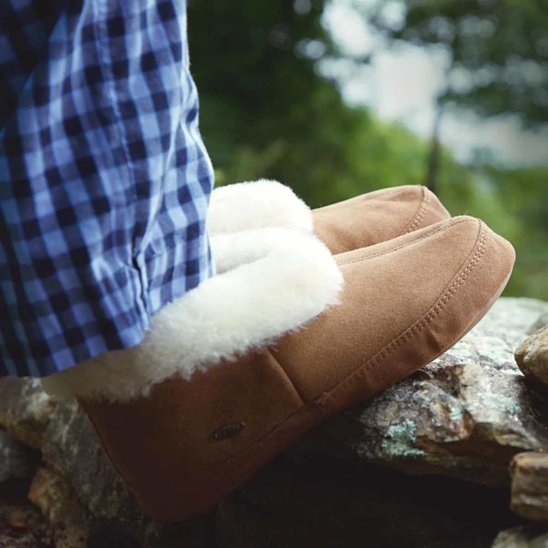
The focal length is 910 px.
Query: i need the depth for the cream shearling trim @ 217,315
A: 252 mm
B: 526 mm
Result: B
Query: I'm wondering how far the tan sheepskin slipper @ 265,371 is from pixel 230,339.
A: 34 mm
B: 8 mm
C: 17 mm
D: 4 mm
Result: A
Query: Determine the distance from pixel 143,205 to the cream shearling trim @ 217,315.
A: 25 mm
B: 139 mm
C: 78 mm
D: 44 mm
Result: C
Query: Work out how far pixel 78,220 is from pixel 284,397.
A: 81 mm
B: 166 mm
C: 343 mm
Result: B
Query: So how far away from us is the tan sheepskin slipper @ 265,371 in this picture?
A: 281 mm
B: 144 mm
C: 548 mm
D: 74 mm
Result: C
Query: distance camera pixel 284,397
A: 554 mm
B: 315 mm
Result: A
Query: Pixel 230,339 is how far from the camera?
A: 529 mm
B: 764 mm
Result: A
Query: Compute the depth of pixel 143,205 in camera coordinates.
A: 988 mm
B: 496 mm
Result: B
